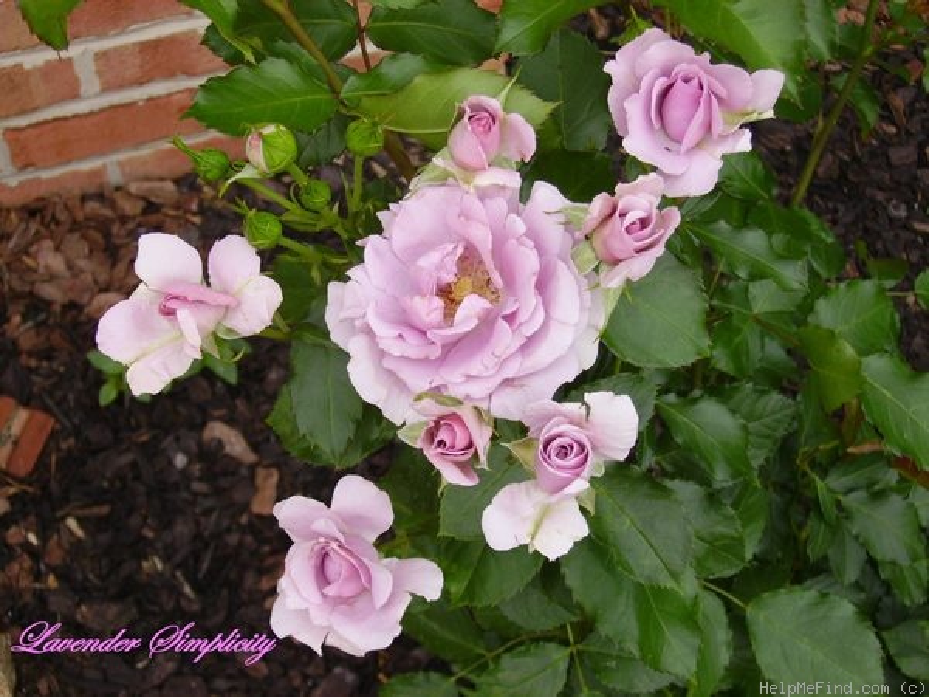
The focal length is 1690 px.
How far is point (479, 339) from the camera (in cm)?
57.2
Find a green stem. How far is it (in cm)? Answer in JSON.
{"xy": [270, 194], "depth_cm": 64.4}
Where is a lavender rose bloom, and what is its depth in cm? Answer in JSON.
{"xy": [465, 304], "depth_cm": 56.2}
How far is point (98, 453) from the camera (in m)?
1.130
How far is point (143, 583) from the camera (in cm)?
109.5
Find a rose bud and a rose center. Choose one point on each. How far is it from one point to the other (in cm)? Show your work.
Rose bud: pixel (685, 109), depth ≈ 58.1 cm
Rose center: pixel (468, 285), depth ≈ 58.5 cm
Offset across the image ≈ 9.6 cm
Depth offset = 58.5 - 58.1 = 0.4 cm
Total distance = √(offset across the image² + depth offset²) = √(9.6² + 0.4²) = 9.6 cm
